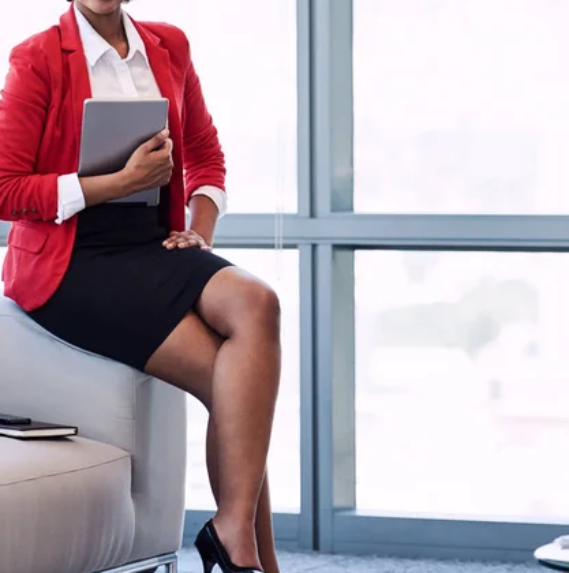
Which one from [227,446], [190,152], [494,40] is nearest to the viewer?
[227,446]

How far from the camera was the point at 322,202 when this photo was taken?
709cm

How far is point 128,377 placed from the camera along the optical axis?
5.02 m

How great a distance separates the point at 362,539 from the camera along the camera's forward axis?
7008mm

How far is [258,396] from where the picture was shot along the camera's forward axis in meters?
4.84

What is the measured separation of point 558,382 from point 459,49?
94 centimetres

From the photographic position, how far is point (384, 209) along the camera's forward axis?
713cm

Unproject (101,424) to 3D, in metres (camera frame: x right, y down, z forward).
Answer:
(-0.36, 0.27, 5.04)

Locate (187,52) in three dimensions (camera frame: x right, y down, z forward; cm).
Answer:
(-21, -52, 568)

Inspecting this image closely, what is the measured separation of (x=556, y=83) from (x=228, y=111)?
39.2 inches

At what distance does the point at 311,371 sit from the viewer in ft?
23.3

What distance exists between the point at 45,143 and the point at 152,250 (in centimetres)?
32

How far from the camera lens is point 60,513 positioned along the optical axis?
4.62 m

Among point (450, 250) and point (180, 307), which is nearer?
point (180, 307)

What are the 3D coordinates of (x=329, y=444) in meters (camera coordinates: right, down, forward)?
(0.12, 0.43, 7.07)

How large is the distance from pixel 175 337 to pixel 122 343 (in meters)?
0.12

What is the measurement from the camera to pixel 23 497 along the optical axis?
4.48m

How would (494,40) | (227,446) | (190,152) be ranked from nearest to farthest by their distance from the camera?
(227,446) → (190,152) → (494,40)

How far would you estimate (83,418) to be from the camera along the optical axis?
16.6ft

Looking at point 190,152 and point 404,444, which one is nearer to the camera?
point 190,152

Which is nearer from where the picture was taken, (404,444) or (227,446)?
(227,446)

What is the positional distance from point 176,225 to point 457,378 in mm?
1791

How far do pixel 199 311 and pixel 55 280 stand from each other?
31 cm
